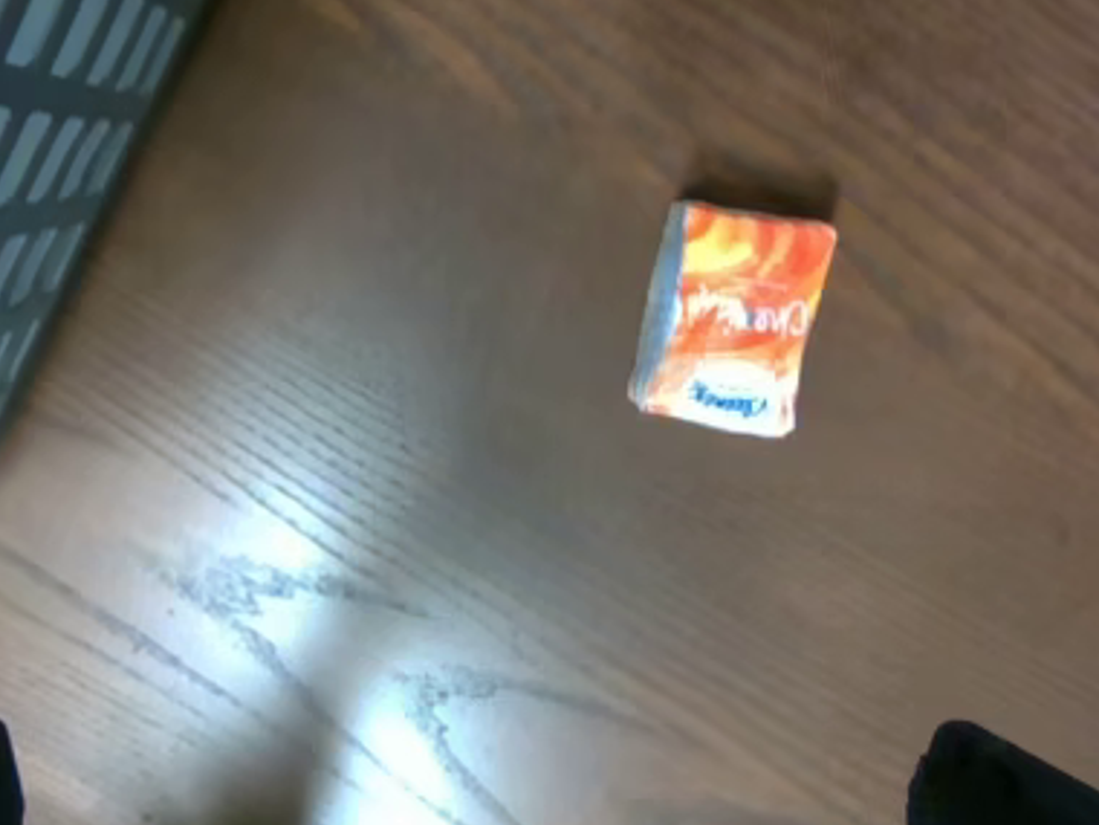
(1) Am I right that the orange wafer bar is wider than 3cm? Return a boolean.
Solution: True
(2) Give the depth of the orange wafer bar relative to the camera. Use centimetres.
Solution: 31.6cm
